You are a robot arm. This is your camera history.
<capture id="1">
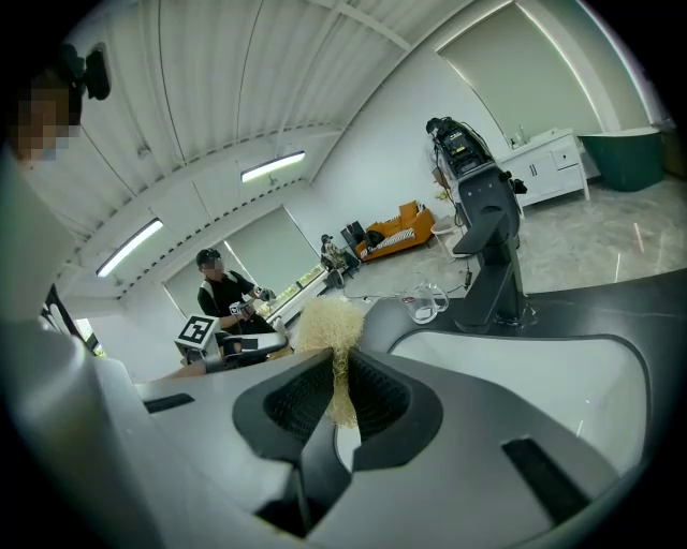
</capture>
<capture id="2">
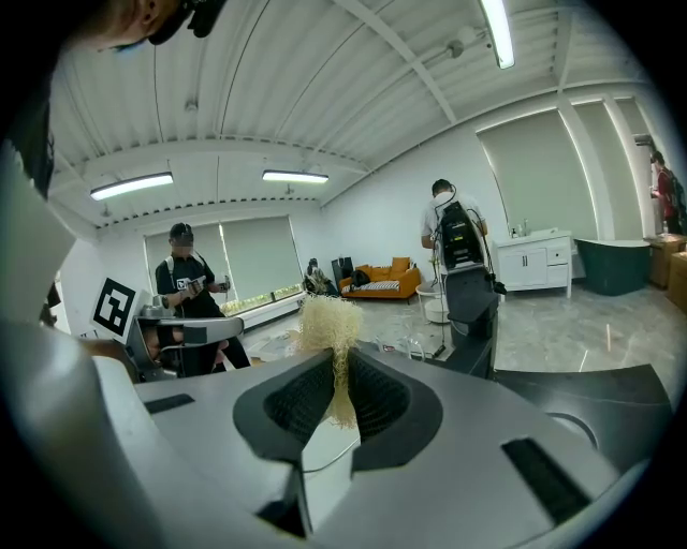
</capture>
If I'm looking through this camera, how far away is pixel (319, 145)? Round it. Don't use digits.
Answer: seven feet
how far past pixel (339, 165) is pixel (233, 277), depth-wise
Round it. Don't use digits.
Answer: two feet
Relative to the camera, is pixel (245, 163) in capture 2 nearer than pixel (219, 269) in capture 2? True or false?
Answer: true
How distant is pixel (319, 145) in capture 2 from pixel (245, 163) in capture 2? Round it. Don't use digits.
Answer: four feet
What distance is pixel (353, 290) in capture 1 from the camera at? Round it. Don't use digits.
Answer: ten feet
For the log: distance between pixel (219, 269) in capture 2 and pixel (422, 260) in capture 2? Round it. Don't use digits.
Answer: fourteen feet
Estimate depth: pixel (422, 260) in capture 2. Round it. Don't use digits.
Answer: nine feet
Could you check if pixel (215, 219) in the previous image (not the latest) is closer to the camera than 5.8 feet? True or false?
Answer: false
